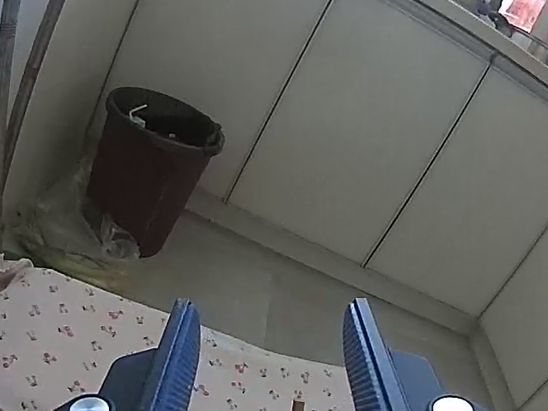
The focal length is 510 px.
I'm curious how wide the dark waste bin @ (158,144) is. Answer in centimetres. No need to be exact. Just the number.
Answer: 21
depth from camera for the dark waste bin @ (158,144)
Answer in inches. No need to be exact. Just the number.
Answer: 36
